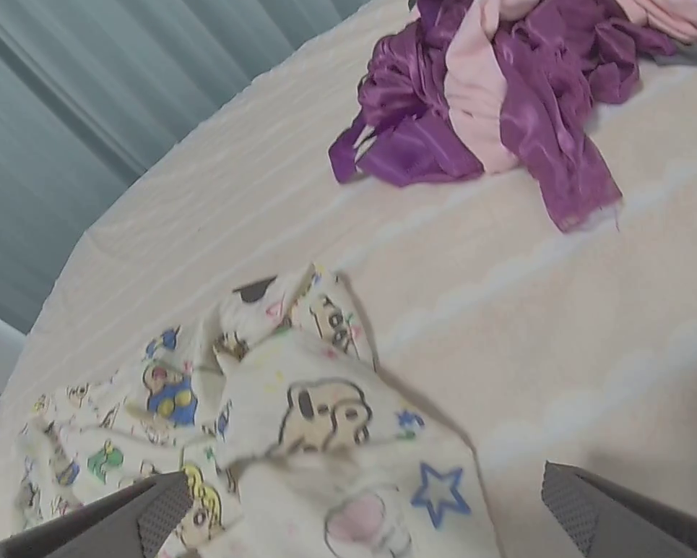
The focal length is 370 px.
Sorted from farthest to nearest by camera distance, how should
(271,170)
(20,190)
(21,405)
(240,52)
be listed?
(20,190), (240,52), (21,405), (271,170)

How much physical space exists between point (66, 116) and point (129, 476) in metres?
1.603

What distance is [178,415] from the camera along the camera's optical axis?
0.823ft

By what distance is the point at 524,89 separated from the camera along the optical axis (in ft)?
0.622

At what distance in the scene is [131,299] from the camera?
0.478 meters

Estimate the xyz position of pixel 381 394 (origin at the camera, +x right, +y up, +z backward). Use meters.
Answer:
(0.014, -0.051, -0.160)

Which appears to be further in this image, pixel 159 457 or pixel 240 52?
pixel 240 52

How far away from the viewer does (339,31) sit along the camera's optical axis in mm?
823

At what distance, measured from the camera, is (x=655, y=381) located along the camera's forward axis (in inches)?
4.44

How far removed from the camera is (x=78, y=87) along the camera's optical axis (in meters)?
1.175

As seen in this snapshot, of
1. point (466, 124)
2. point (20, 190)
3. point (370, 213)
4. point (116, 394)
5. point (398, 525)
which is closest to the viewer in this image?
point (398, 525)

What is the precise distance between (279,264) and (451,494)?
21.9 cm

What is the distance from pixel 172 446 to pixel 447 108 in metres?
0.311

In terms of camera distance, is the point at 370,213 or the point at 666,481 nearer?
the point at 666,481

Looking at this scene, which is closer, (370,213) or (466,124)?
(466,124)

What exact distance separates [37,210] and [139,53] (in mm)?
916

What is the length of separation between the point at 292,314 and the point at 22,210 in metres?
1.969

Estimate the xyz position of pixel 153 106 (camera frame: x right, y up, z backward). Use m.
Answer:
(-0.762, 0.674, -1.293)

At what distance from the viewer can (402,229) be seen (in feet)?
0.803

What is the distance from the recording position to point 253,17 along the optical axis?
1148mm

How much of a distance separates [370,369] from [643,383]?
0.400ft

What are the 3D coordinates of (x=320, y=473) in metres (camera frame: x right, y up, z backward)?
(-0.013, -0.091, -0.162)

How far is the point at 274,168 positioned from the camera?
450mm
